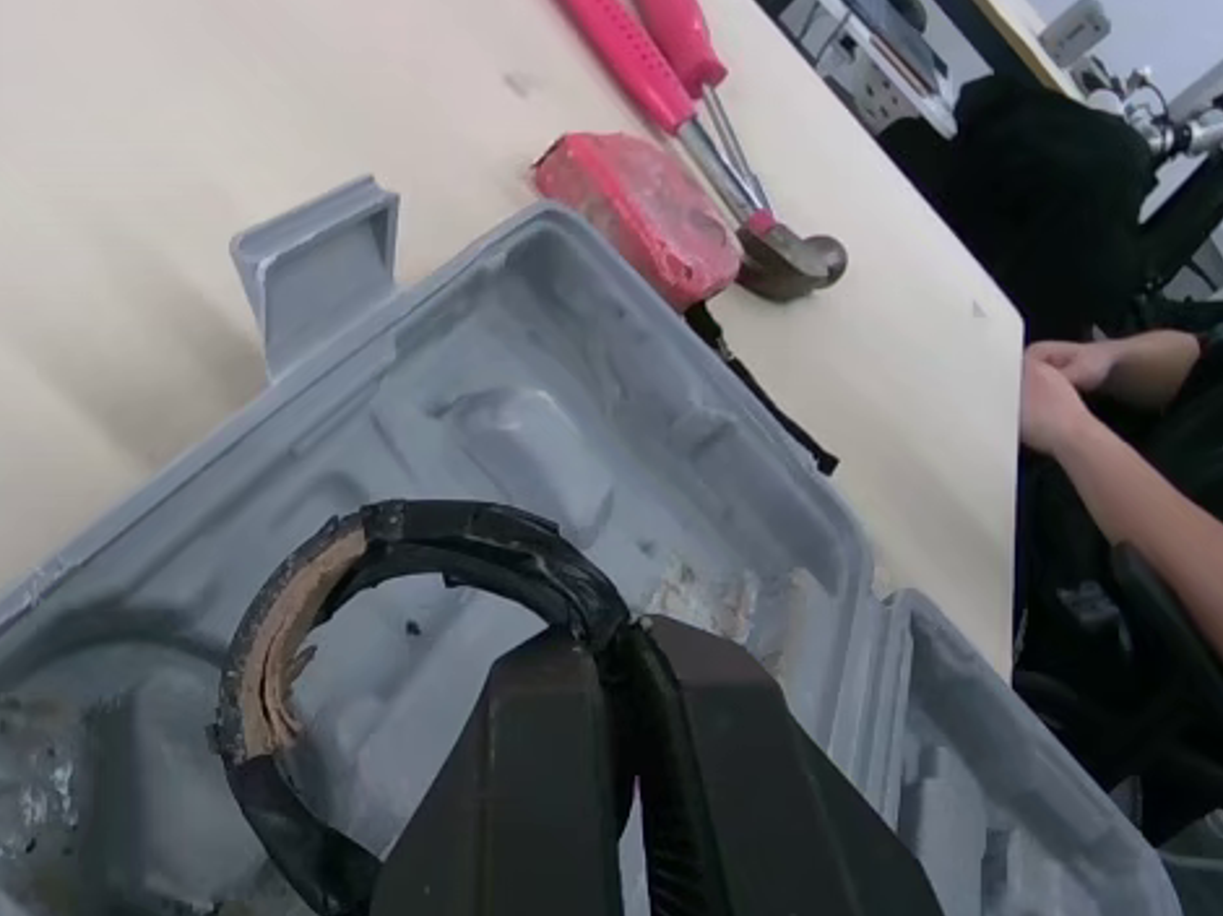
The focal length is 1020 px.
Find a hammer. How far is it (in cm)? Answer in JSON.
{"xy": [787, 258], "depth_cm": 33.8}
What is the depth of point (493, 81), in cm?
27.6
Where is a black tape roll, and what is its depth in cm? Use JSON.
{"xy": [461, 534], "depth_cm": 9.7}
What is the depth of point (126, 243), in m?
0.160
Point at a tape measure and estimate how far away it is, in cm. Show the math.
Location: (641, 212)
Opposite edges: (564, 136), (732, 280)
Apparent size = √((732 − 564)² + (280 − 136)²) = 221 px
Physical size ≈ 6.3 cm
Distance from the camera = focal length × physical size ÷ apparent size = 1020 × 6.3 ÷ 221 = 29.1 cm
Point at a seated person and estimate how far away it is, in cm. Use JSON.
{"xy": [1164, 513], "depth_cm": 83.2}
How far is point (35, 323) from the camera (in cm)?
14.2
